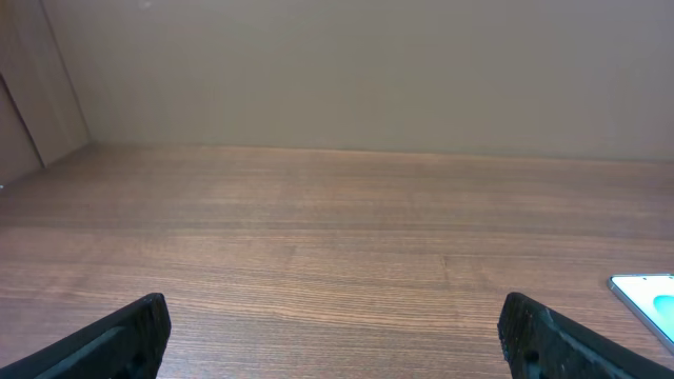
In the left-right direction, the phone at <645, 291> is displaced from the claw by 29 centimeters right.
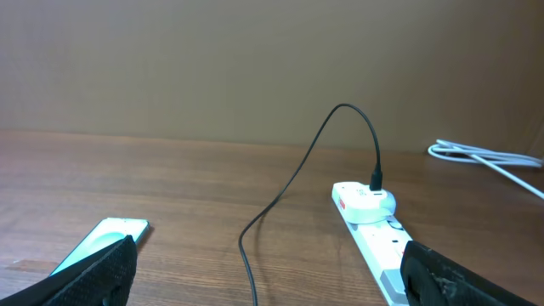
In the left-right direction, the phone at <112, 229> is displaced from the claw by 21 centimeters left.
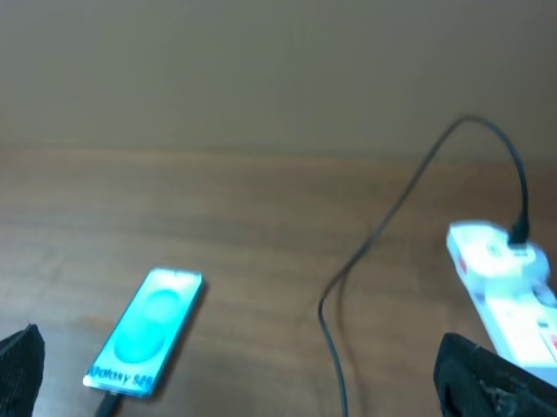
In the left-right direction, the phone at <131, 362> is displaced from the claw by 10 centimeters left.
